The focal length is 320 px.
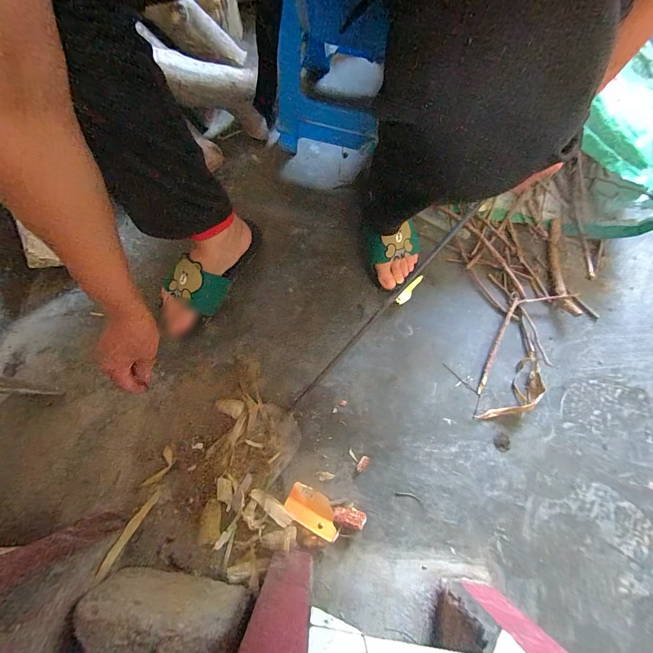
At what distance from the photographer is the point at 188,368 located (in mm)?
535

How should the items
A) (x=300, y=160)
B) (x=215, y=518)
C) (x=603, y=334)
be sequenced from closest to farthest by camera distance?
1. (x=215, y=518)
2. (x=603, y=334)
3. (x=300, y=160)

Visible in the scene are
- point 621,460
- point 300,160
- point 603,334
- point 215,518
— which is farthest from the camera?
point 300,160

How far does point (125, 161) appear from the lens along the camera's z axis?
355 millimetres

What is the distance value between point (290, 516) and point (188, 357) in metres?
0.296

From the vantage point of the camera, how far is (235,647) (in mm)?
337

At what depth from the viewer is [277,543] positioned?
431 millimetres

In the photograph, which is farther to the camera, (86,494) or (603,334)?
(603,334)

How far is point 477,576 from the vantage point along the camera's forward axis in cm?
45.5

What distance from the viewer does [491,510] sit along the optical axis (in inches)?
19.02

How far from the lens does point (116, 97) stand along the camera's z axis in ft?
1.041

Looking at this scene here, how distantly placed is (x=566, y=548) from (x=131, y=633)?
0.572 metres

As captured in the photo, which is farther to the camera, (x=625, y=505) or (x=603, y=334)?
(x=603, y=334)

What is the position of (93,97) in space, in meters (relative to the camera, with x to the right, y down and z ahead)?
(-0.220, -0.217, 0.304)

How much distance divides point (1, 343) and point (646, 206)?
1.154m

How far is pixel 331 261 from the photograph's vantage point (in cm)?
61.1

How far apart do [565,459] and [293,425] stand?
433mm

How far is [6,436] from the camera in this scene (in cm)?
49.2

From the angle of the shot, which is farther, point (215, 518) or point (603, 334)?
point (603, 334)

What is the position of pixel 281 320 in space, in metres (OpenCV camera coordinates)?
(-0.079, -0.011, 0.569)

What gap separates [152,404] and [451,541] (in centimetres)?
49.7

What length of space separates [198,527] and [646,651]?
637 millimetres

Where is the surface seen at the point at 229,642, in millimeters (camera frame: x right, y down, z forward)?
(-102, 334, 340)
